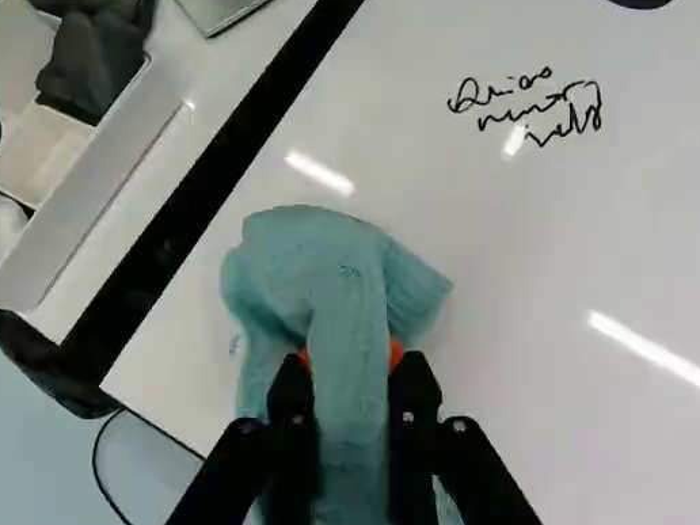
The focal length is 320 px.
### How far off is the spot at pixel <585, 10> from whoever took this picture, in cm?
I'd say 28.1 centimetres.

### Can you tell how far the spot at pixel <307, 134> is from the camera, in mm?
I'd say 251 millimetres.

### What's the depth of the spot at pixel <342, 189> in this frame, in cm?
23.6 centimetres, roughly.

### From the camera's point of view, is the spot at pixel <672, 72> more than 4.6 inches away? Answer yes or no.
yes

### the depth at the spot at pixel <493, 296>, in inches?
About 8.3 inches from the camera.

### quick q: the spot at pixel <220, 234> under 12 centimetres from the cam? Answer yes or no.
no

